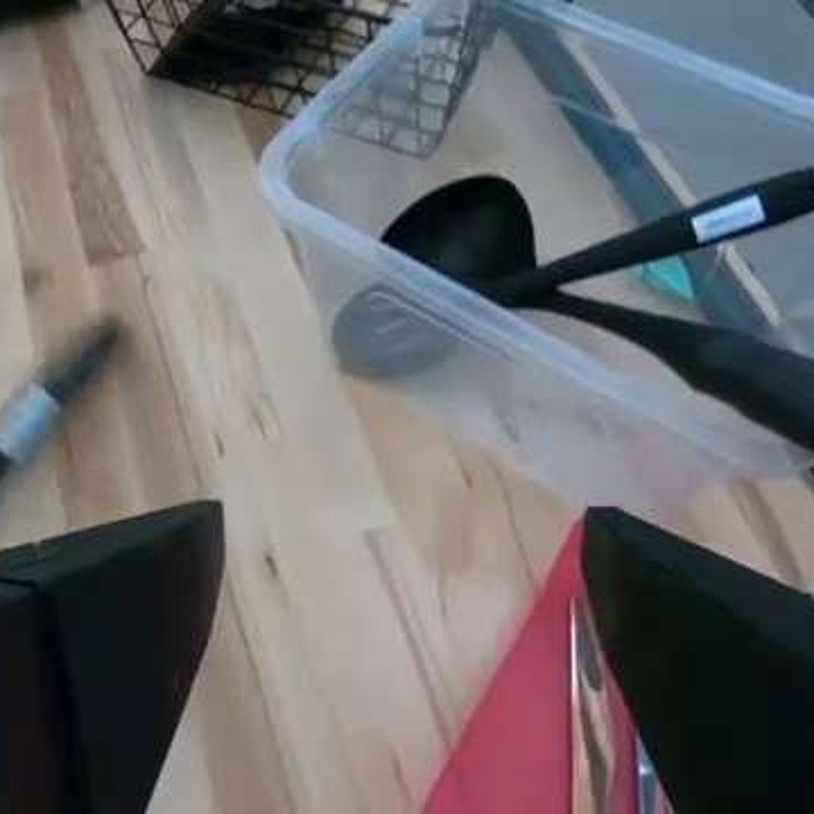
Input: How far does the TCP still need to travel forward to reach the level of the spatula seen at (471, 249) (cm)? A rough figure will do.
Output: Looks like 36cm.
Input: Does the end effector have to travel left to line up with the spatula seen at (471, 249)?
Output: No.
